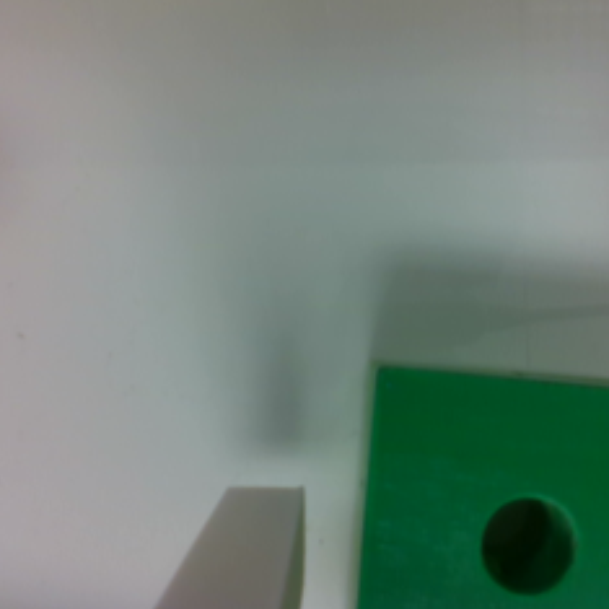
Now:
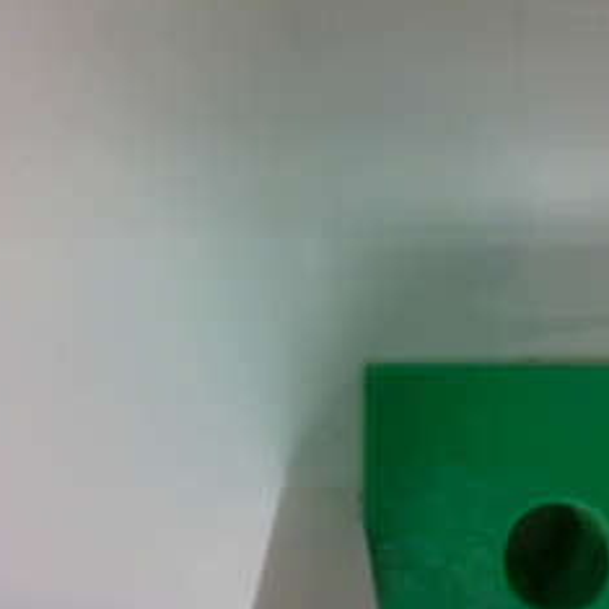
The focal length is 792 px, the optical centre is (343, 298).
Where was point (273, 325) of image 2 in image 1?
[282, 340]
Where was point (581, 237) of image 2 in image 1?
[555, 262]
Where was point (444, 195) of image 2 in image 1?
[433, 225]
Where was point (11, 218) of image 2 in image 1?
[50, 247]
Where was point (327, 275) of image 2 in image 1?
[330, 296]
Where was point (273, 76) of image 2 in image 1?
[281, 119]
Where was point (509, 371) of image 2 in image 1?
[486, 386]
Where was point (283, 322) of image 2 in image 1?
[291, 338]
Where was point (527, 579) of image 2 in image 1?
[504, 564]
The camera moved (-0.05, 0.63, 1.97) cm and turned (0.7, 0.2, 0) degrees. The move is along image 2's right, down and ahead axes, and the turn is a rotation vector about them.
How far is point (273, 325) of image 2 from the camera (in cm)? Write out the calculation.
Same point in image 1: (282, 340)
Lens distortion: small
With the camera's turn undone = (282, 340) rotated by (-0.7, -0.2, 0) degrees = (279, 350)
Disparity in y = 350 - 325 = 25 px
Pixels from centre = 350 - 298 = 52 px
Depth = (focal length * move down - pixels from centre * move ahead) / disparity = (792 * 0.63 - 52 * 1.97) / 25 = (498.96 - 102.44) / 25 = 396.52 / 25 = 15.9 cm
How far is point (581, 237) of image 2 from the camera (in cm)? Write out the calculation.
Same point in image 1: (555, 262)
Lens distortion: small
With the camera's turn undone = (555, 262) rotated by (-0.7, -0.2, 0) degrees = (552, 272)
Disparity in y = 272 - 237 = 35 px
Pixels from centre = 272 - 298 = -26 px
Depth = (focal length * move down - pixels from centre * move ahead) / disparity = (792 * 0.63 - (-26) * 1.97) / 35 = (498.96 - (-51.22)) / 35 = 550.18 / 35 = 15.7 cm
